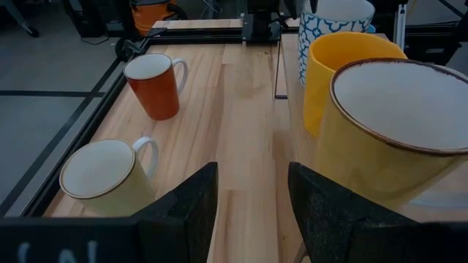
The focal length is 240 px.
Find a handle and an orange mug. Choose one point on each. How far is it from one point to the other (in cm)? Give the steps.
Handle: at (145, 139), depth ≈ 36.2 cm
Orange mug: at (148, 71), depth ≈ 45.9 cm
Difference across the image ≈ 13.3 cm
Depth difference = 45.9 - 36.2 = 9.7 cm
Total distance = sqrt(difference across the image^2 + depth difference^2) = sqrt(13.3^2 + 9.7^2) = 16.5 cm
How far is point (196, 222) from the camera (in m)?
0.066
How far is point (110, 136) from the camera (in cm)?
50.7
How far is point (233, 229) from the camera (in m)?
0.363
